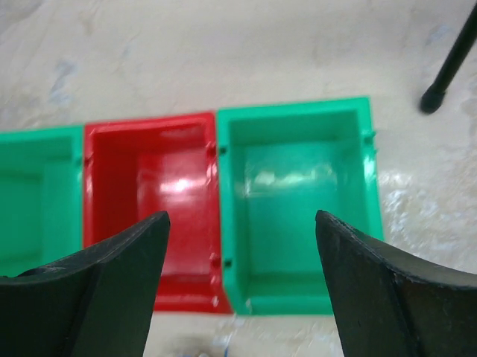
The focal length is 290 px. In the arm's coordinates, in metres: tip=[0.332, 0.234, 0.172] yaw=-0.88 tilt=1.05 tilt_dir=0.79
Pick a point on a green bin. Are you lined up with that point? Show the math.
Green bin: pixel (295, 160)
Going straight down, the gripper lands at: (270, 224)
Error right in the picture ≈ 0.027 m
Error up in the picture ≈ 0.066 m
Picture right, in the arm's axes = (cos(yaw), sin(yaw)) = (cos(-0.88), sin(-0.88)) = (0.637, -0.771)
Picture up, in the arm's axes = (-sin(yaw), cos(yaw)) = (0.771, 0.637)
Move = error right × picture right + error up × picture up = 0.027 × (0.637, -0.771) + 0.066 × (0.771, 0.637) = (0.068, 0.021) m
Goal = tip + move = (0.332, 0.234) + (0.068, 0.021) = (0.400, 0.255) m
Distance to move = √(0.068² + 0.021²) = 0.071 m
Lined up (within 0.02 m)? 0.071 ≥ 0.02, so no
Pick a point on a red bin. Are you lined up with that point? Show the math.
Red bin: pixel (147, 166)
Going straight down, the gripper lands at: (270, 224)
Error right in the picture ≈ -0.134 m
Error up in the picture ≈ 0.064 m
Picture right, in the arm's axes = (cos(yaw), sin(yaw)) = (cos(-0.88), sin(-0.88)) = (0.637, -0.771)
Picture up, in the arm's axes = (-sin(yaw), cos(yaw)) = (0.771, 0.637)
Move = error right × picture right + error up × picture up = -0.134 × (0.637, -0.771) + 0.064 × (0.771, 0.637) = (-0.036, 0.144) m
Goal = tip + move = (0.332, 0.234) + (-0.036, 0.144) = (0.296, 0.378) m
Distance to move = √((-0.036)² + 0.144²) = 0.148 m
Lined up (within 0.02 m)? 0.148 ≥ 0.02, so no
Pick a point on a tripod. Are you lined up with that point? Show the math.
Tripod: pixel (431, 100)
Going straight down, the gripper lands at: (270, 224)
Error right in the picture ≈ 0.154 m
Error up in the picture ≈ 0.113 m
Picture right, in the arm's axes = (cos(yaw), sin(yaw)) = (cos(-0.88), sin(-0.88)) = (0.637, -0.771)
Picture up, in the arm's axes = (-sin(yaw), cos(yaw)) = (0.771, 0.637)
Move = error right × picture right + error up × picture up = 0.154 × (0.637, -0.771) + 0.113 × (0.771, 0.637) = (0.185, -0.047) m
Goal = tip + move = (0.332, 0.234) + (0.185, -0.047) = (0.517, 0.187) m
Distance to move = √(0.185² + (-0.047)²) = 0.191 m
Lined up (within 0.02 m)? 0.191 ≥ 0.02, so no
